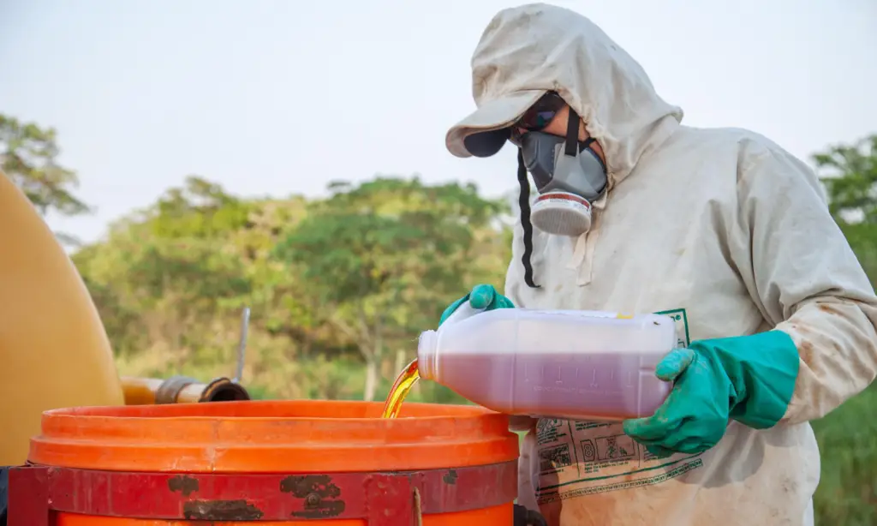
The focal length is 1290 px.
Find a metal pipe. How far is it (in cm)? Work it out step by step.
Pixel: (180, 390)
Edge pixels: (122, 389), (249, 393)
Size in the image = √((249 − 122)² + (393 − 389)²) = 127 px
Actual size ≈ 21.1 cm
Distance from the camera = focal length × actual size / size in the image = 1290 × 21.1 / 127 = 214.3 cm
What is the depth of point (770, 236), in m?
1.458
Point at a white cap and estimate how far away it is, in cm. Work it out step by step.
Pixel: (489, 123)
Edge pixels: (450, 152), (545, 89)
Size in the image = √((545 − 450)² + (152 − 89)²) = 114 px
Actual size ≈ 13.9 cm
Distance from the camera = focal length × actual size / size in the image = 1290 × 13.9 / 114 = 157.3 cm
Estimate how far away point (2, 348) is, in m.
1.776
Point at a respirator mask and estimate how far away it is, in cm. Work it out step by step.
Pixel: (562, 178)
Edge pixels: (570, 108), (573, 236)
Size in the image = √((573 − 570)² + (236 − 108)²) = 128 px
Actual size ≈ 15.7 cm
Distance from the camera = focal length × actual size / size in the image = 1290 × 15.7 / 128 = 158.2 cm
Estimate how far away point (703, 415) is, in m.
1.280
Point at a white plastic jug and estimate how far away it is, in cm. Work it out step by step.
Pixel: (551, 362)
Edge pixels: (417, 353), (670, 383)
Size in the image = √((670 − 417)² + (383 − 353)²) = 255 px
Actual size ≈ 26.4 cm
Distance from the camera = focal length × actual size / size in the image = 1290 × 26.4 / 255 = 133.6 cm
